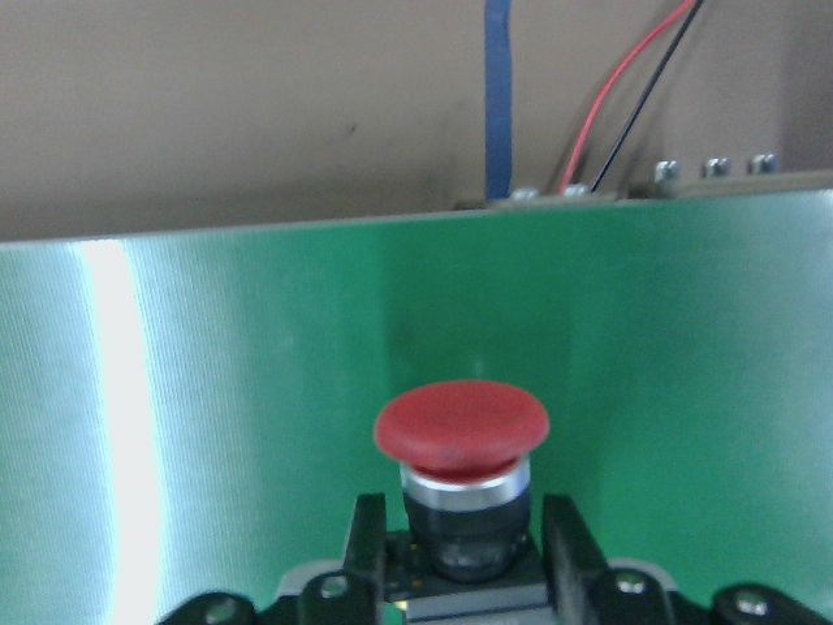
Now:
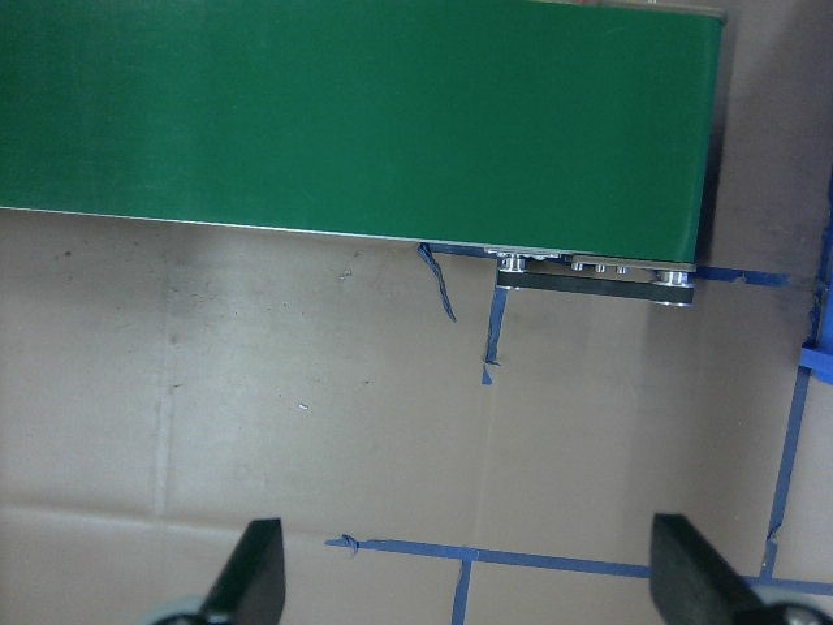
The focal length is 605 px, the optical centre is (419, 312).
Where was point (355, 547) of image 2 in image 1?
out of view
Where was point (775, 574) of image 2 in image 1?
out of view
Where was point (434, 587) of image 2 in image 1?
out of view
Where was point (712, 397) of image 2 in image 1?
out of view
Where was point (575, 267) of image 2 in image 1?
out of view
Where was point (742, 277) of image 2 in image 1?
out of view
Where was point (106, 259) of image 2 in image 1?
out of view
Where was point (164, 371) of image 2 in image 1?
out of view
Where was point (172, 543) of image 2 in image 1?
out of view
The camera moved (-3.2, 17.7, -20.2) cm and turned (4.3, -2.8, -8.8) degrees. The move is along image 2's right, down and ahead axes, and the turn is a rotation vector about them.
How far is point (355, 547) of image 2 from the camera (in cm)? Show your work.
Match in image 1: out of view, so can't triangulate
Depth by eye ≈ 48.2 cm
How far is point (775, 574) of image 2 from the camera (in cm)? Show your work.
Match in image 1: out of view, so can't triangulate
Depth by eye ≈ 47.8 cm
